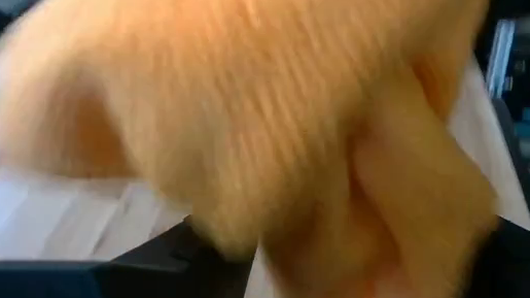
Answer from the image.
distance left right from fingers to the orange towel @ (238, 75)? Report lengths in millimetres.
left by 24 millimetres

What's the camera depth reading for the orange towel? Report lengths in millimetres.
63 millimetres

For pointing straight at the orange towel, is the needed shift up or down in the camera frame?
up

